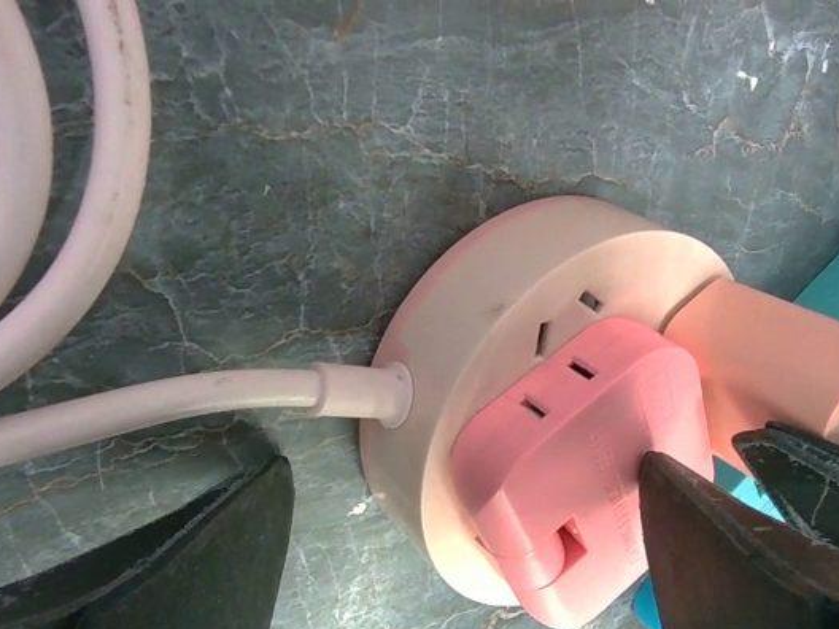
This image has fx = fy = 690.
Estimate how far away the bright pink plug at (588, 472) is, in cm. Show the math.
Actual span ≈ 5.5 cm
Edge pixels: (488, 551), (699, 387)
Span in the image = √((699 − 488)² + (551 − 387)²) = 267 px
Depth = focal length × actual span / span in the image = 690 × 5.5 / 267 = 14.2 cm
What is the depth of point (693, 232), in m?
0.20
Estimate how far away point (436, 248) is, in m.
0.15
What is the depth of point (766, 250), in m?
0.22
